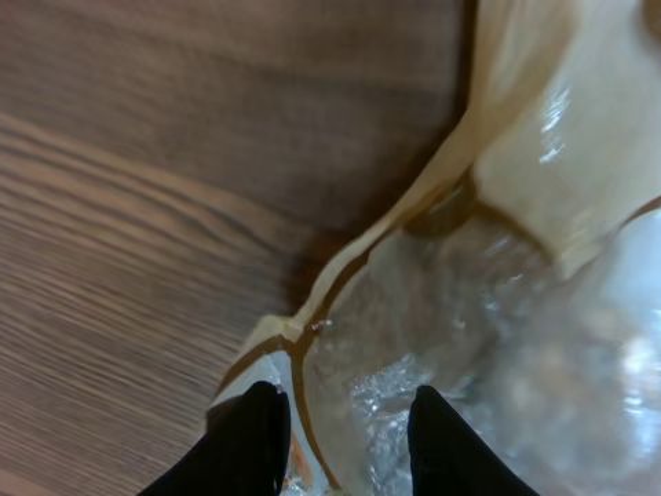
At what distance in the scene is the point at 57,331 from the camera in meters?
0.178

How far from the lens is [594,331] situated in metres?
0.130

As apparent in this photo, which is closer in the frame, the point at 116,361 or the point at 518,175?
the point at 518,175

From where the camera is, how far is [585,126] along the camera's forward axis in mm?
117

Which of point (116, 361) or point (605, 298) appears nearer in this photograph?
point (605, 298)

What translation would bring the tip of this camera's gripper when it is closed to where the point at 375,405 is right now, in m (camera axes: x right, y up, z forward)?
(0.013, -0.016, 0.047)

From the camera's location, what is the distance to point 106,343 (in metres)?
0.174

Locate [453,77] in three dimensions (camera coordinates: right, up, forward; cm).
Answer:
(3.4, 4.7, 12.3)

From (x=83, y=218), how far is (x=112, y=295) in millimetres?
30

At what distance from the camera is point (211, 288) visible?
0.158m

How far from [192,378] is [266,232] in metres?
0.067

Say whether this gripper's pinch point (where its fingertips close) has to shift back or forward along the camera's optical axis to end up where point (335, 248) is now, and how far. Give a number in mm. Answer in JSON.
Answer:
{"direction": "forward", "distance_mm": 48}

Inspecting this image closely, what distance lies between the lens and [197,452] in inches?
2.57

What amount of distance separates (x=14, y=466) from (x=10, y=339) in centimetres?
6.7

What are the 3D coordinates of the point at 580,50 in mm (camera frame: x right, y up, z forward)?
(64, 51, 113)

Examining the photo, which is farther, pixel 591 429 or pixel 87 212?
pixel 87 212

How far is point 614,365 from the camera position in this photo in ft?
0.430

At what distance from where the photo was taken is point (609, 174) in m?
0.118

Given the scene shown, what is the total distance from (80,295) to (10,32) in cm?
9.2

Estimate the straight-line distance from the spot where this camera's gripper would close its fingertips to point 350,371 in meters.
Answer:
0.046

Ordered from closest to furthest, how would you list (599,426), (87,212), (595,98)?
(595,98)
(599,426)
(87,212)

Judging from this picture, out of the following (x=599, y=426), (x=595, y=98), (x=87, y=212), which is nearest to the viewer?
(x=595, y=98)

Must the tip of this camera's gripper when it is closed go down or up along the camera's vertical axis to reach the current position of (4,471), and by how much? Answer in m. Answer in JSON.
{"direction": "down", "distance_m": 0.069}

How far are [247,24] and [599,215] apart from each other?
114mm

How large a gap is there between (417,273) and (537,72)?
0.064 m

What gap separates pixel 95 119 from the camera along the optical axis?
0.150 metres

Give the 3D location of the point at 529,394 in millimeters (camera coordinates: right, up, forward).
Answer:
(63, -46, 139)
